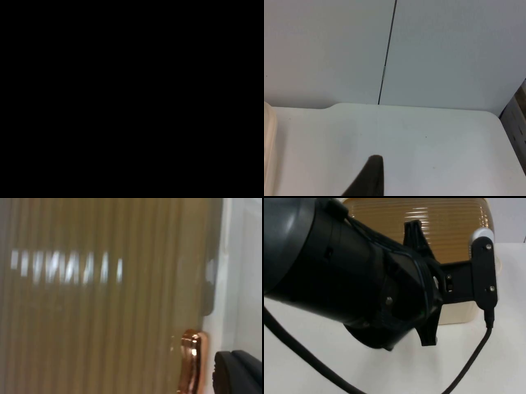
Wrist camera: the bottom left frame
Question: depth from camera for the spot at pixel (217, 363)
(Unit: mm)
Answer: 131 millimetres.

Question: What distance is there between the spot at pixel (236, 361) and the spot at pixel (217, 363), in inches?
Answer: 0.4 inches.

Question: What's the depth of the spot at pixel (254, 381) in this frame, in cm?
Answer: 11.0 centimetres.

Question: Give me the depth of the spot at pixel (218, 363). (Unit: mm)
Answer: 130 millimetres.

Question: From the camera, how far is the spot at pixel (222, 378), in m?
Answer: 0.117 metres.

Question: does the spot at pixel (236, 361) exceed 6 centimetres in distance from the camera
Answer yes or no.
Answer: Yes.

